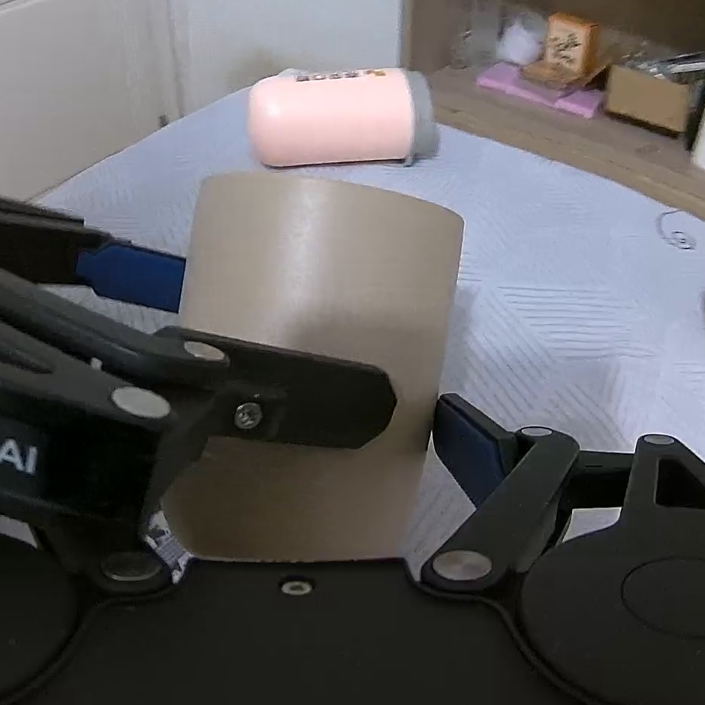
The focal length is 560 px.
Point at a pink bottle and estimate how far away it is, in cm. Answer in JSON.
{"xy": [340, 119], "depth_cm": 33.2}
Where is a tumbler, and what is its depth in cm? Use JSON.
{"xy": [325, 284], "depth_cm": 11.1}
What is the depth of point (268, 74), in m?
1.32
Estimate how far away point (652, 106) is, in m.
0.59
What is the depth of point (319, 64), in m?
1.21
